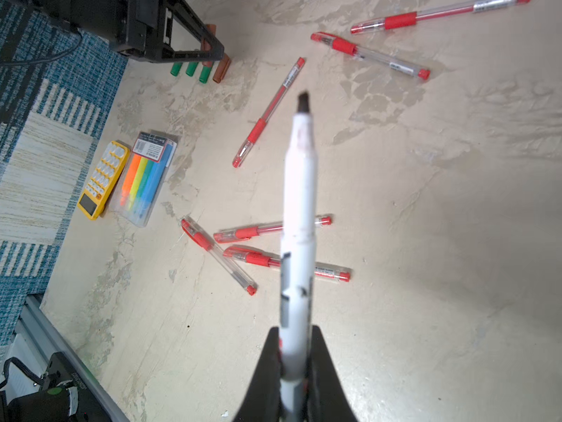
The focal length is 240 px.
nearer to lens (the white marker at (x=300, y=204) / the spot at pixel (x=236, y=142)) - The white marker at (x=300, y=204).
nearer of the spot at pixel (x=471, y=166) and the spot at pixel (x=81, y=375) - The spot at pixel (x=471, y=166).
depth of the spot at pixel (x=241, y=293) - 27 centimetres.
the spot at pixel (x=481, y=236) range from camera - 17 centimetres.
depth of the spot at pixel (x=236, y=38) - 38 centimetres.
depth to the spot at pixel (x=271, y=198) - 28 centimetres.
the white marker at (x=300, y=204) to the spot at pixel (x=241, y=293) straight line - 23 centimetres.
